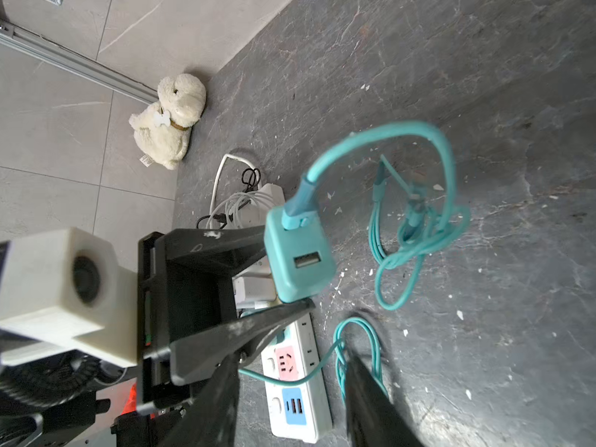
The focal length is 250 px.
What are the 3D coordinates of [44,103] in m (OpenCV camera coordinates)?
(-0.635, -0.283, 0.612)

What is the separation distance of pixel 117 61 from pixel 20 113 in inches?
9.93

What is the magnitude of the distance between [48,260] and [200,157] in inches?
23.52

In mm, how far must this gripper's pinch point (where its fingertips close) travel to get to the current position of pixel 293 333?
219

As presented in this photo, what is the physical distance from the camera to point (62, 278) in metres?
0.086

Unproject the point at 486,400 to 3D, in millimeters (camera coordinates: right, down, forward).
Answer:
(143, 126, 194)

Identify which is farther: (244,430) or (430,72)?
(244,430)

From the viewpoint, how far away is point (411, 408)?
22.9 cm

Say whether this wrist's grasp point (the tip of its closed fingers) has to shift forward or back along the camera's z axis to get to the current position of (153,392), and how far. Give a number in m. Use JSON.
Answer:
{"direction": "forward", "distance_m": 0.045}

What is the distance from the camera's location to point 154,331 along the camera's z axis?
0.471 feet

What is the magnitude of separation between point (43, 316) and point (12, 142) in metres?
0.794

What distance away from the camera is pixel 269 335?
0.166 metres

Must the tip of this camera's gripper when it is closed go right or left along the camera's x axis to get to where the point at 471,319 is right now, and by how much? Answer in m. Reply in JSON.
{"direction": "right", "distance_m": 0.144}

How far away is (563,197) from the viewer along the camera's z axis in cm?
17.8

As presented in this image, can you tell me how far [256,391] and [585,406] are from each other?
0.356 m

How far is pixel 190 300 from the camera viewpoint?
165 mm

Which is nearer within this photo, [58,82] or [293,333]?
[293,333]

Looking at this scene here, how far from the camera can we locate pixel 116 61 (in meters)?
0.649

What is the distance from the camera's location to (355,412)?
82mm

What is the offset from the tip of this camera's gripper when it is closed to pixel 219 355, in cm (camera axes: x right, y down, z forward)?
(-3.9, 1.7, 4.0)

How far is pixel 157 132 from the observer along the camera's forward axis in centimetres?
63.6

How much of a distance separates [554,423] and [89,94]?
1007 mm

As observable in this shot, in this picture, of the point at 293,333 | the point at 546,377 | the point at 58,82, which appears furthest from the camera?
the point at 58,82

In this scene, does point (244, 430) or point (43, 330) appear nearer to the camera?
point (43, 330)

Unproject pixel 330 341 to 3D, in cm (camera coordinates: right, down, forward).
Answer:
(3.8, 13.2, 29.9)

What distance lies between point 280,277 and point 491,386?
195 millimetres

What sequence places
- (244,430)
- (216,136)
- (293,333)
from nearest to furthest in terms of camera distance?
(293,333), (244,430), (216,136)
